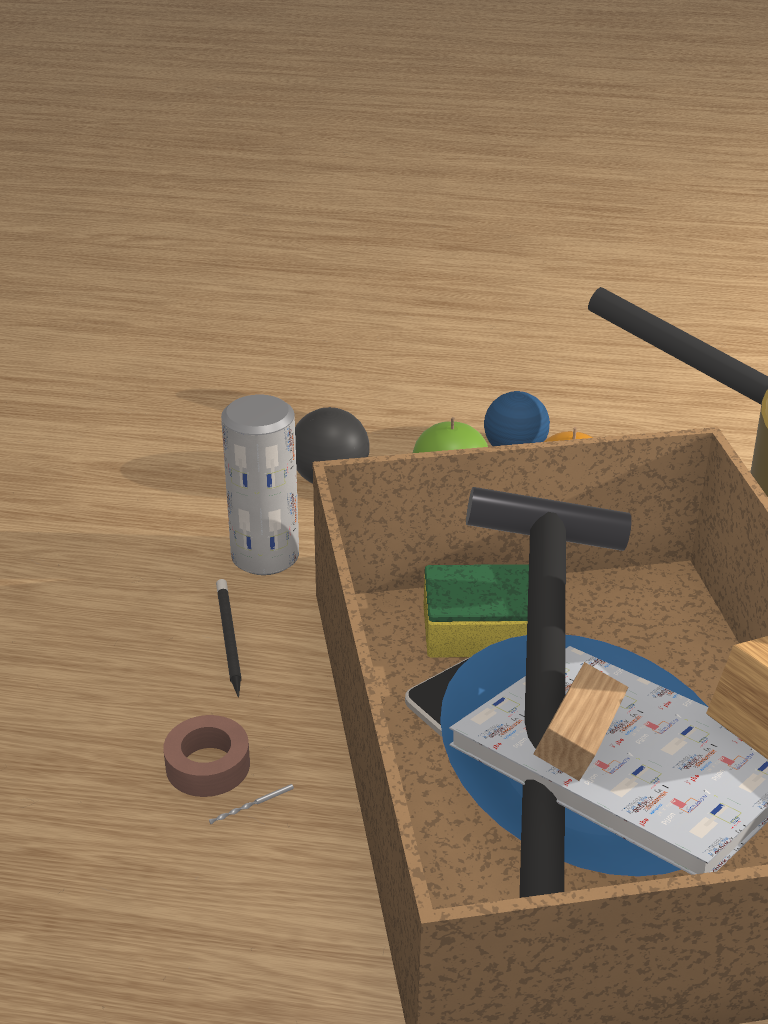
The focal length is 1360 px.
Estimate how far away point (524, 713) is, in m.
0.827
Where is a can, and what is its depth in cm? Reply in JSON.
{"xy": [261, 483], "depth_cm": 99.1}
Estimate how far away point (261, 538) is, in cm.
101.9
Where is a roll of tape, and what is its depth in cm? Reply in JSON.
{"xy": [209, 772], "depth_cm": 84.9}
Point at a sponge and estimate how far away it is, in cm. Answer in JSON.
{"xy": [473, 607], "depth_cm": 94.7}
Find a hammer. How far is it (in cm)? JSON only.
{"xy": [545, 647], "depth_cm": 84.5}
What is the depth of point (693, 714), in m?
0.823
